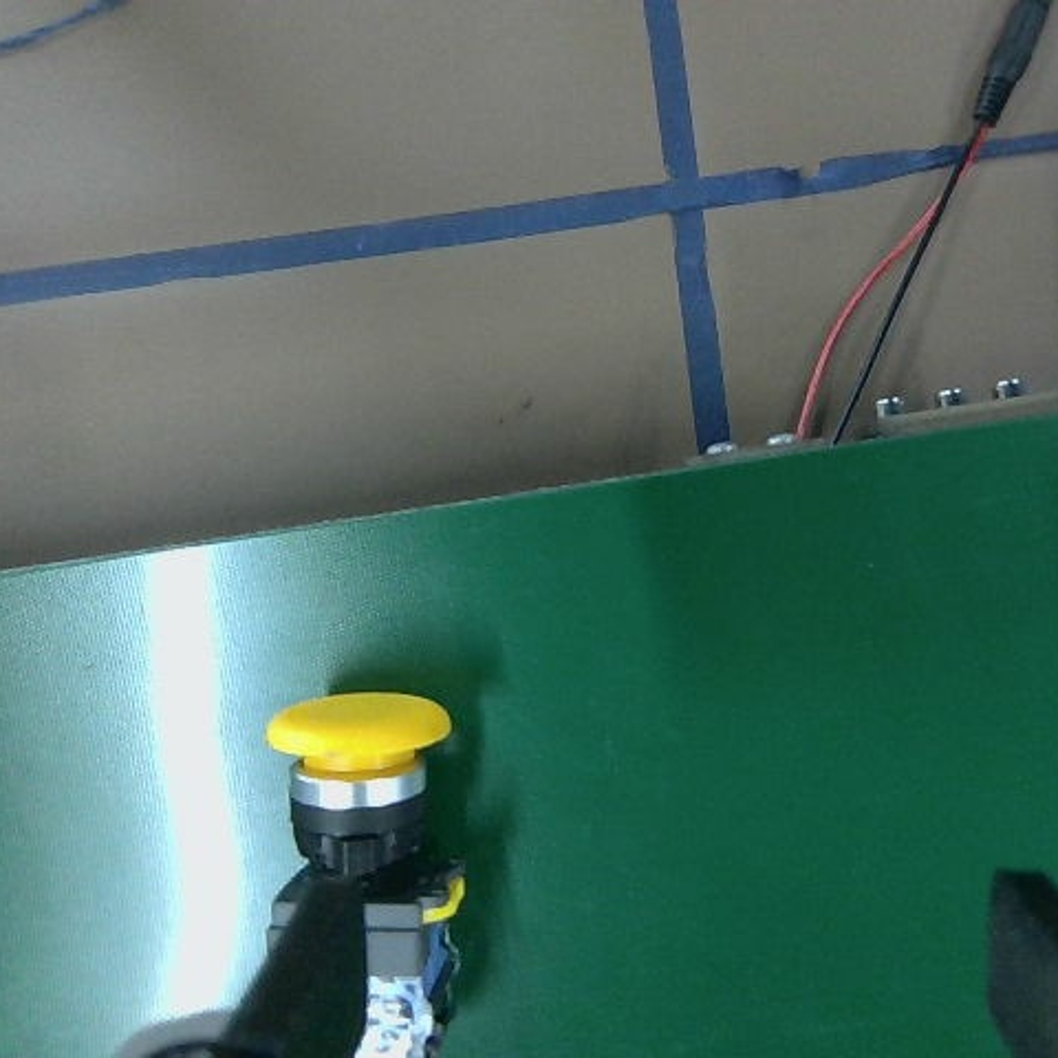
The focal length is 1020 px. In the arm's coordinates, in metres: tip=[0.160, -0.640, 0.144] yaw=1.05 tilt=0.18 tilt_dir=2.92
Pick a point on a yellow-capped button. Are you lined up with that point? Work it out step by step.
Yellow-capped button: pixel (349, 737)
Where the gripper would land: (667, 804)
Gap right in the picture ≈ -0.071 m
Gap up in the picture ≈ 0.019 m
Picture right, in the arm's axes = (cos(yaw), sin(yaw)) = (cos(1.05), sin(1.05)) = (0.498, 0.867)
Picture up, in the arm's axes = (-sin(yaw), cos(yaw)) = (-0.867, 0.498)
Move = gap right × picture right + gap up × picture up = -0.071 × (0.498, 0.867) + 0.019 × (-0.867, 0.498) = (-0.052, -0.052) m
Target = tip + move = (0.160, -0.640) + (-0.052, -0.052) = (0.108, -0.692) m
Distance to move = √((-0.052)² + (-0.052)²) = 0.074 m
Lined up (within 0.02 m)? 0.074 ≥ 0.02, so no
